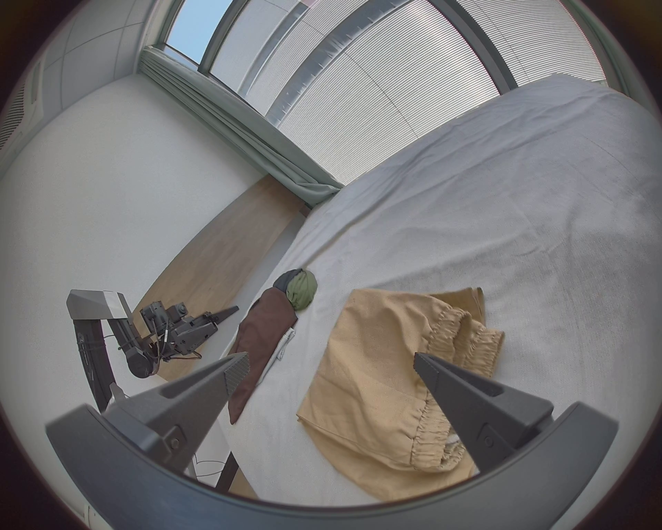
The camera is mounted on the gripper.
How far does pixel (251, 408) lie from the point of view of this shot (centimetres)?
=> 35 cm
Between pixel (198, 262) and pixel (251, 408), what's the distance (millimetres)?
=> 795 mm
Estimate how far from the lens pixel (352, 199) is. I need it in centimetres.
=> 86 cm
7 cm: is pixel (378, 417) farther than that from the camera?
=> Yes
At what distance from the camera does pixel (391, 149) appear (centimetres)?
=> 101 cm
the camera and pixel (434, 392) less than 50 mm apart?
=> No
